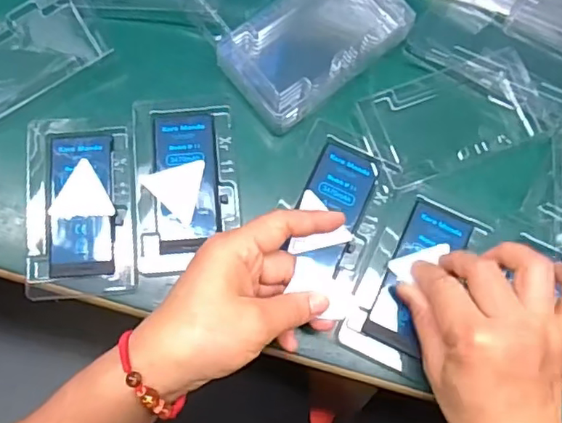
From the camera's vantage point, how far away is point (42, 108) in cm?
40.7

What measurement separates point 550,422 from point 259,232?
7.69 inches

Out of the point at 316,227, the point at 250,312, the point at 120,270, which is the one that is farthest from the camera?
the point at 120,270

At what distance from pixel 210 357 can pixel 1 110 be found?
0.818ft

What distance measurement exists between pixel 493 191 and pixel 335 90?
137mm

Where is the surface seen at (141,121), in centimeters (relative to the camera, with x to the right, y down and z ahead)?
(-10.1, -6.6, 40.8)

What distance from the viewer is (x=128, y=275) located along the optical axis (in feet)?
1.275

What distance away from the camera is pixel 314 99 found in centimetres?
41.5

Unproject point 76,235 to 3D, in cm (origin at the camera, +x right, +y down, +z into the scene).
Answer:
(-14.2, 1.7, 39.0)

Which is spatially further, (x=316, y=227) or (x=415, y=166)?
(x=415, y=166)

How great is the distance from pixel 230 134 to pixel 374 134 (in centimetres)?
10.5

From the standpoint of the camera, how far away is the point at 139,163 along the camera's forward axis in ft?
1.314

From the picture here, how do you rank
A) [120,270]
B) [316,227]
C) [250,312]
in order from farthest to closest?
[120,270] > [316,227] > [250,312]

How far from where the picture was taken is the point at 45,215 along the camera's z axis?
390 millimetres

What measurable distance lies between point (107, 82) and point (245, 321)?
0.722ft

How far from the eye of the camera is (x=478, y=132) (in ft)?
1.383

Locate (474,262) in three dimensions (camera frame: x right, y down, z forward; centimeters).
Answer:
(11.9, 3.1, 35.0)

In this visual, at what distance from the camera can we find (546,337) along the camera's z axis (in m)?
0.324

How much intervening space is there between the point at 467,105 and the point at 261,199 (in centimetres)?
17.3

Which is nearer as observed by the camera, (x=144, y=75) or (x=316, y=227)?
(x=316, y=227)

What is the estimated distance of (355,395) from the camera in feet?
2.025

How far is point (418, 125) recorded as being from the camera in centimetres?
41.9

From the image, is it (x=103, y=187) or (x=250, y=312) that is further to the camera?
(x=103, y=187)
